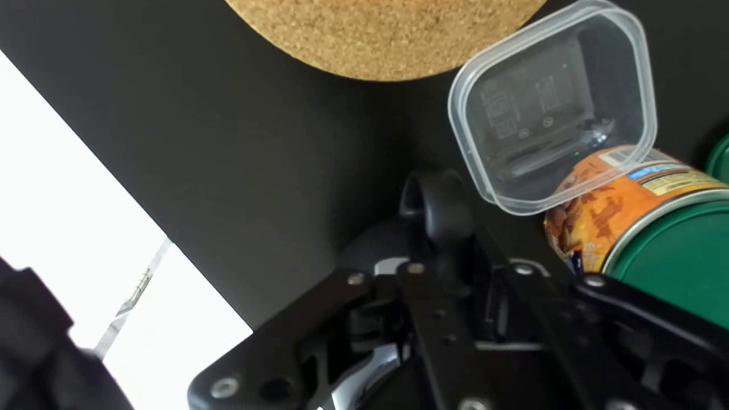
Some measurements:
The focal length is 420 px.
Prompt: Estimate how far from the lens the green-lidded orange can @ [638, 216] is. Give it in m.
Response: 0.194

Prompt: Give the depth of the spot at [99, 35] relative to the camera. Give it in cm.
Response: 19.0

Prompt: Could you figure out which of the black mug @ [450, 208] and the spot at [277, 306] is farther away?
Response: spot at [277, 306]

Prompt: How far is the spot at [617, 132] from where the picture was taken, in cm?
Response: 21.1

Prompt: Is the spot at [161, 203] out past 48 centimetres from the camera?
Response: No

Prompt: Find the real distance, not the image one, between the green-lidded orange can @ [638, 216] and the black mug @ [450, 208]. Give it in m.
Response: 0.101

